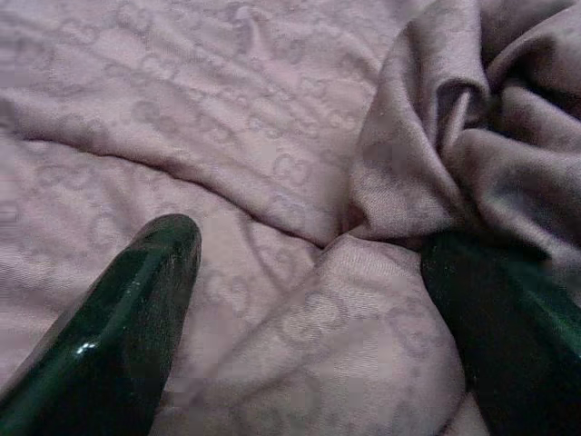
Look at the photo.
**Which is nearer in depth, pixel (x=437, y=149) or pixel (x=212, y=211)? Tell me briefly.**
Pixel (x=437, y=149) is the nearer one.

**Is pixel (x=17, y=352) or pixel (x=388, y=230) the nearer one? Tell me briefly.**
The nearer one is pixel (x=17, y=352).

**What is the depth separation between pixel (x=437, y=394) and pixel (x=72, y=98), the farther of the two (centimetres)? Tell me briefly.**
By about 4.1 centimetres.

